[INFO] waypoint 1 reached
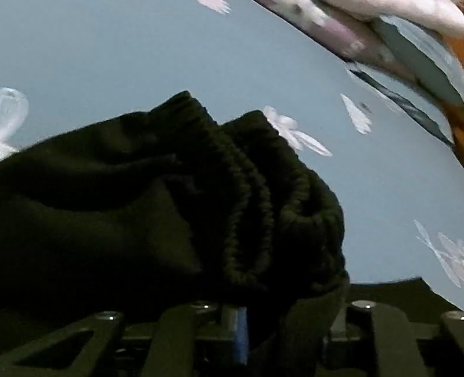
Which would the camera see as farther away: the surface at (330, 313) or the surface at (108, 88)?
surface at (108, 88)
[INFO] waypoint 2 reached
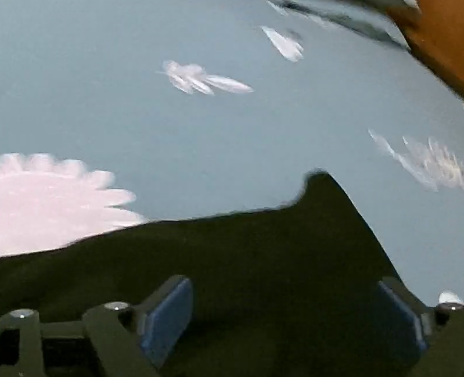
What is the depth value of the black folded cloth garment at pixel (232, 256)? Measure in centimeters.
28
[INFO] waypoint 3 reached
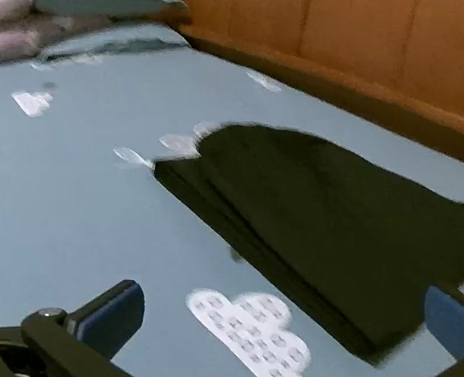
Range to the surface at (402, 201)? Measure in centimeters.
48
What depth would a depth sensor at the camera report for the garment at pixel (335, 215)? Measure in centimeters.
45
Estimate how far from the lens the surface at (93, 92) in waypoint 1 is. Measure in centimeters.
40
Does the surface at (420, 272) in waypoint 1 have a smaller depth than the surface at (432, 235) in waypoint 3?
no
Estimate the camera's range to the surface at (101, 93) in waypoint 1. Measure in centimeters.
40
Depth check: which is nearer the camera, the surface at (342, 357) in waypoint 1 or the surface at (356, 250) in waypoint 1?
surface at (342, 357) in waypoint 1
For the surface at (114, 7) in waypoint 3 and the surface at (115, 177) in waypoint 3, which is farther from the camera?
surface at (114, 7) in waypoint 3
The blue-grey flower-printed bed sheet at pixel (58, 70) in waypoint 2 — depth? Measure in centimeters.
44
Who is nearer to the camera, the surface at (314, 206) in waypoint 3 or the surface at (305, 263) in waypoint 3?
surface at (305, 263) in waypoint 3
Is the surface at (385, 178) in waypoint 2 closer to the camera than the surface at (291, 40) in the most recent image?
yes
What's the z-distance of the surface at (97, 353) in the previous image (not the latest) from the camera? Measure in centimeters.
8
